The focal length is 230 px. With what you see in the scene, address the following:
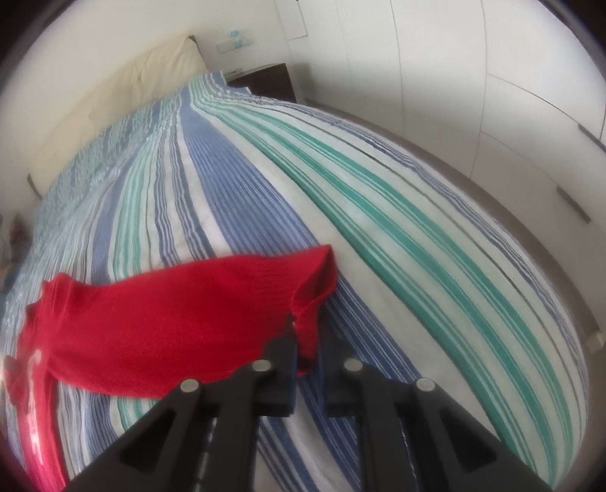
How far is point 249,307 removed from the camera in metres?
0.122

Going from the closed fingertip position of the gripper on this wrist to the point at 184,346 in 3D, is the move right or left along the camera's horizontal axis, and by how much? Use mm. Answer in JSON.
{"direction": "left", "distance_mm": 70}

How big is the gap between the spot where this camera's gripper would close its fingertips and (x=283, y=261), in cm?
3.9

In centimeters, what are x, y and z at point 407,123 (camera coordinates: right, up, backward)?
(45.8, 60.9, -83.4)

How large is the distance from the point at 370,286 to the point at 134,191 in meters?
0.366

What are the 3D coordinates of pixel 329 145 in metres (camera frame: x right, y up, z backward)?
(0.023, 0.107, -0.198)

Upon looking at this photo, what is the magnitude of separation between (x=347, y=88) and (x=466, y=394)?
4.701 feet

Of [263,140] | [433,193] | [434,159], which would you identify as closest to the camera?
[433,193]

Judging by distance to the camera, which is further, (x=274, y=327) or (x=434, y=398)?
(x=274, y=327)

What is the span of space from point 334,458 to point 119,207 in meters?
0.405

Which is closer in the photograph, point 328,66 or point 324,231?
point 324,231

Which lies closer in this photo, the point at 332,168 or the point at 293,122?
the point at 332,168

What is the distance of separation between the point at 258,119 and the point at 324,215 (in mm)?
218

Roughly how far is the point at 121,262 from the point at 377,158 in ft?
0.906

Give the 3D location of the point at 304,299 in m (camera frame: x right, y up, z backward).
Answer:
(0.000, -0.019, -0.116)

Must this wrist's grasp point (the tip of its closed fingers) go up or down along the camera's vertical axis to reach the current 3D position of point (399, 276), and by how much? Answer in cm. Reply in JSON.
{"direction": "up", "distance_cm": 2.8}

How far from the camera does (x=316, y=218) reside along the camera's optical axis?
0.155 m

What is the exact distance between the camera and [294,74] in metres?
1.437

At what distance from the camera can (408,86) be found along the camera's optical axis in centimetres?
67.9

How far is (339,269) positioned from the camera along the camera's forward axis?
0.131 meters

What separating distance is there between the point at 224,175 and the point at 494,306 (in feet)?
0.807

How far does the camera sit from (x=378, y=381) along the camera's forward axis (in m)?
0.064

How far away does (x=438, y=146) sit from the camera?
0.748 m

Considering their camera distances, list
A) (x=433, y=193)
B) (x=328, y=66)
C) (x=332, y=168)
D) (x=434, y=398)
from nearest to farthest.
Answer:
(x=434, y=398), (x=433, y=193), (x=332, y=168), (x=328, y=66)

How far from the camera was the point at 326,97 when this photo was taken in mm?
1288

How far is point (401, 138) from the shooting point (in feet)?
3.064

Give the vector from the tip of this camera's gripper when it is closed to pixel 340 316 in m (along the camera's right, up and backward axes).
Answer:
(0.017, 0.008, 0.014)
